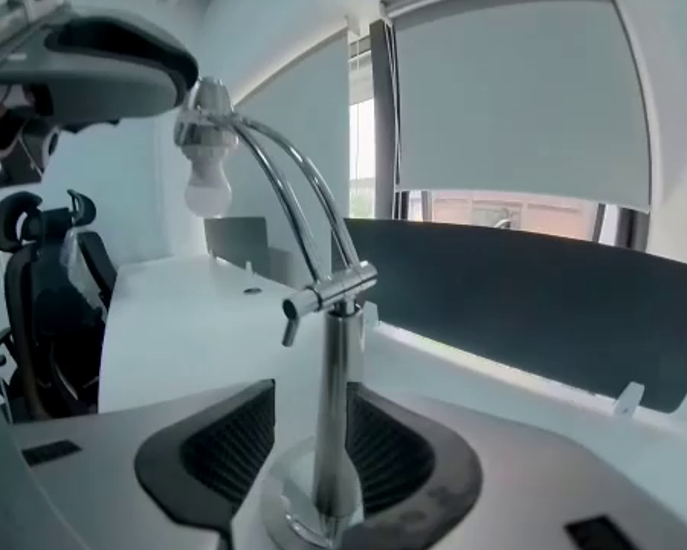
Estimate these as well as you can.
Report the depth value at the point at 177,286. Report lengths in millimetres. Return JSON.

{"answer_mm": 790}

What distance is the point at 440,194 from the camera at? Report lengths in millimetres. Return JSON.

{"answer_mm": 917}

Estimate depth: the point at 251,258. Report lengths in millimetres. Return JSON.

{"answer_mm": 939}

depth of the point at 321,216
Report lengths in millimetres. Return JSON.

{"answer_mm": 836}

Between the point at 440,194 and the point at 177,286, what's the distance? Report lengths in millimetres. Return JSON.

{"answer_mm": 1146}

Is the point at 299,223 nearer to the point the photo was taken from than the point at 414,200? Return JSON.

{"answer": true}

Please compute the straight-line distance between the point at 414,200 and the point at 321,216. Report lengths in millimetres. Return JSON.

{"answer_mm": 384}

